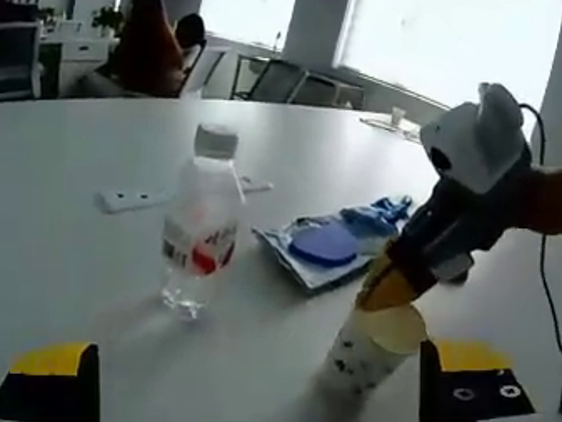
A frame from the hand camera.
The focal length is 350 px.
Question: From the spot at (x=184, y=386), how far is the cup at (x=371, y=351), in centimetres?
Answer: 14.6 cm.

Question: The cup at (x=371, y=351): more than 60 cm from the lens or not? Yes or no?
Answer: No.

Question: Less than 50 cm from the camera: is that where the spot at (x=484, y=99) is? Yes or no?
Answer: Yes.

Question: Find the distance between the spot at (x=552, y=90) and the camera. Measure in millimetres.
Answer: 1667 mm.

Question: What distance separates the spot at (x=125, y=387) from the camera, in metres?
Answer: 0.226 m.

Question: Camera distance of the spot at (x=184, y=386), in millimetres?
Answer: 245 mm.

